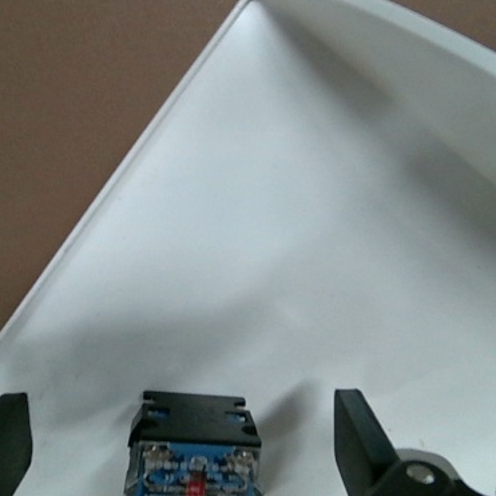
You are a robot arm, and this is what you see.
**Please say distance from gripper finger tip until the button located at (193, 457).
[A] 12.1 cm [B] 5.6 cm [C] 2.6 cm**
[C] 2.6 cm

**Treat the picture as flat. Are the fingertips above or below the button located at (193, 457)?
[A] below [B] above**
[B] above

